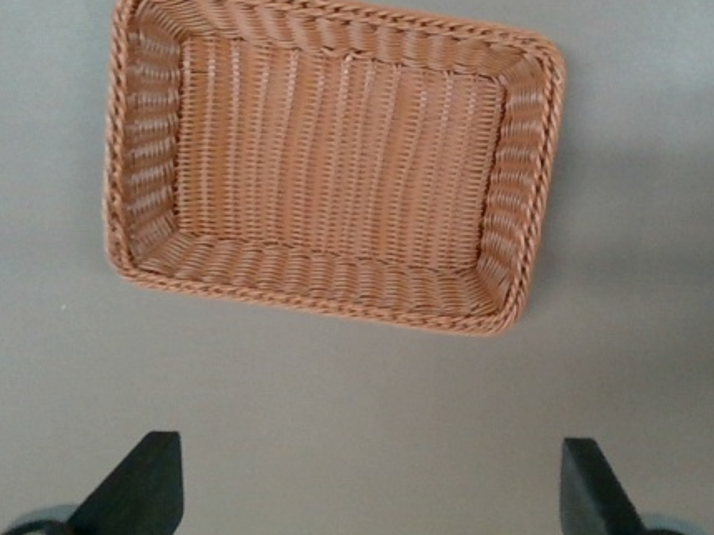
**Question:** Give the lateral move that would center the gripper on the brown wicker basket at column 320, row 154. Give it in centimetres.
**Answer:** left 7.1 cm

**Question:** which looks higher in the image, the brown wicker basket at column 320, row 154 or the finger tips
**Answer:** the brown wicker basket at column 320, row 154

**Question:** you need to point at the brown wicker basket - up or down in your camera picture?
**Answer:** up

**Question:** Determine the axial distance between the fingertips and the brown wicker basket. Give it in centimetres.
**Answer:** 40.6 cm

